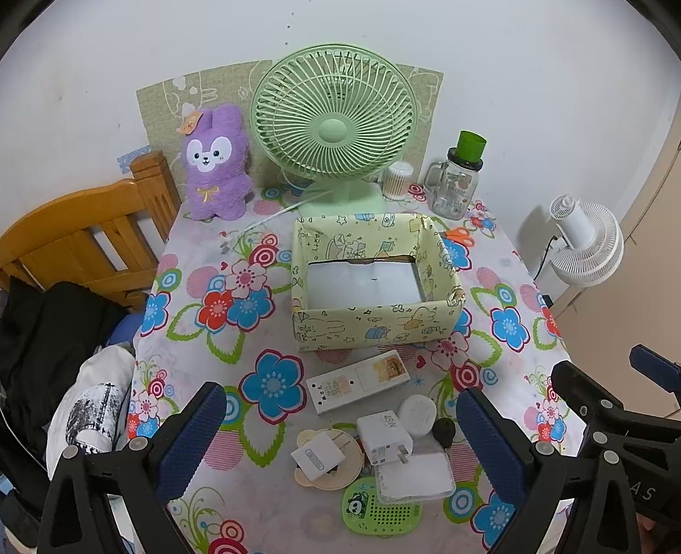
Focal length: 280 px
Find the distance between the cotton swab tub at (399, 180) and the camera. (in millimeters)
It's roughly 545 mm from the lens.
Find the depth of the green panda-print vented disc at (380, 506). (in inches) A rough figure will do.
Around 9 in.
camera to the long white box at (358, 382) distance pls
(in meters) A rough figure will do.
The camera is 0.32 m from the long white box at (358, 382).
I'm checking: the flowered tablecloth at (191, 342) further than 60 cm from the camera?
no
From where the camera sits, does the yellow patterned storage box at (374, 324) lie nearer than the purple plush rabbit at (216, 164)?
yes
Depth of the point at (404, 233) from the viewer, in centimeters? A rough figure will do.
I'd say 41 cm.
